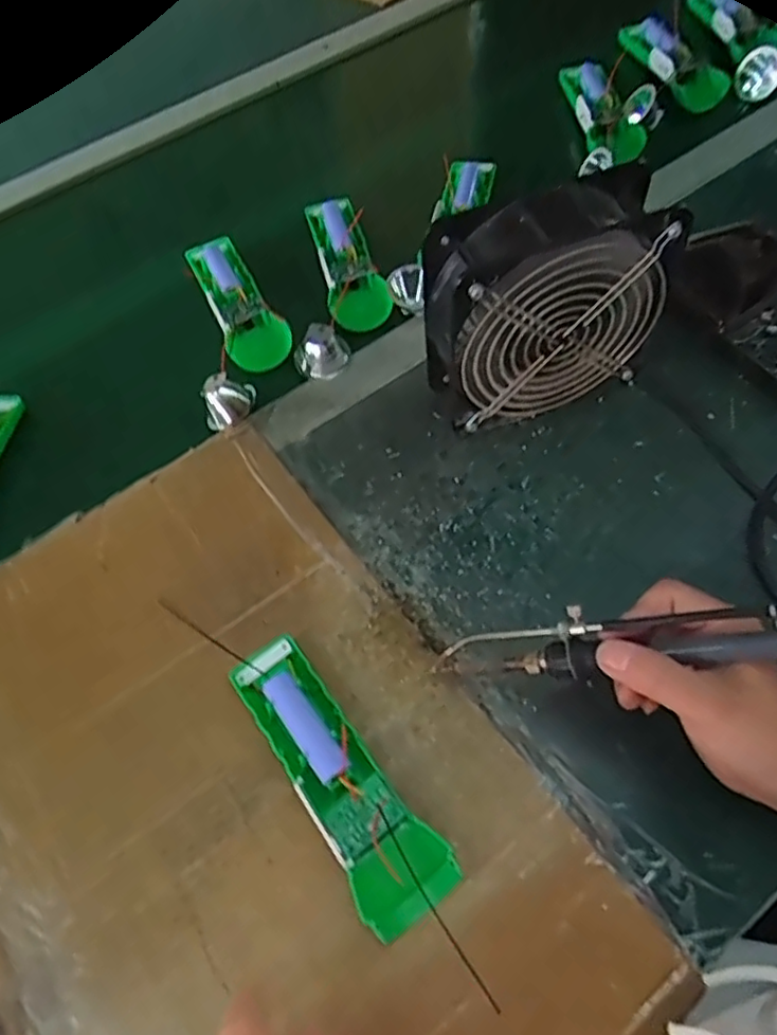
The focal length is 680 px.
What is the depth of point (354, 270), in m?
0.535
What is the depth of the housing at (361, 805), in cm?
36.2
